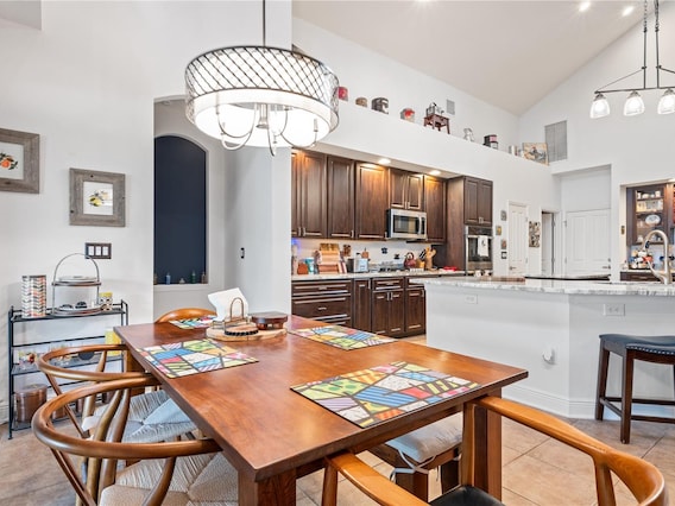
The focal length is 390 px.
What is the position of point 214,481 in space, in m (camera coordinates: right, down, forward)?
(-0.39, 0.72, 1.20)

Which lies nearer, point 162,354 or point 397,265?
point 162,354

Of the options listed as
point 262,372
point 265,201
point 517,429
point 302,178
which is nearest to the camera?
point 262,372

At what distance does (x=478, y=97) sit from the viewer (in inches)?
294

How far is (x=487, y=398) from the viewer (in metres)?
1.26

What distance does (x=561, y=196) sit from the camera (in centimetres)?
813

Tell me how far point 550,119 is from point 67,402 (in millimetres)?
8976

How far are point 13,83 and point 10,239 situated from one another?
44.4 inches

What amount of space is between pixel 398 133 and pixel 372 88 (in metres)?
1.09

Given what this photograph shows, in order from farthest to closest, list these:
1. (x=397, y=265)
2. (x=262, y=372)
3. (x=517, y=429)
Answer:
(x=397, y=265), (x=517, y=429), (x=262, y=372)

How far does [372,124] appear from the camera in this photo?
5015 millimetres

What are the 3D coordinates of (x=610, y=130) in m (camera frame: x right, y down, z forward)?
(4.83, -2.19, 7.08)

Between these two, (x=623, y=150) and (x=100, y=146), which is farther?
(x=623, y=150)

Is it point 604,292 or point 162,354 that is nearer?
point 162,354

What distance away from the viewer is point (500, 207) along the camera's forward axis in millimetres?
6905

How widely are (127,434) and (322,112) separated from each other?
62.0 inches

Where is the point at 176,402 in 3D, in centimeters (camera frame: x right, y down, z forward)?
(-47, 44, 112)

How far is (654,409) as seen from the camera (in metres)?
2.79

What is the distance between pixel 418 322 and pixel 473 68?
14.5 feet

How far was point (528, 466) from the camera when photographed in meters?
2.17

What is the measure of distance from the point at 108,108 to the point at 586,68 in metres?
8.01

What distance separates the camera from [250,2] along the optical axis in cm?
374

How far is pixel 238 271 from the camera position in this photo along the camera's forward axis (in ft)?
15.1
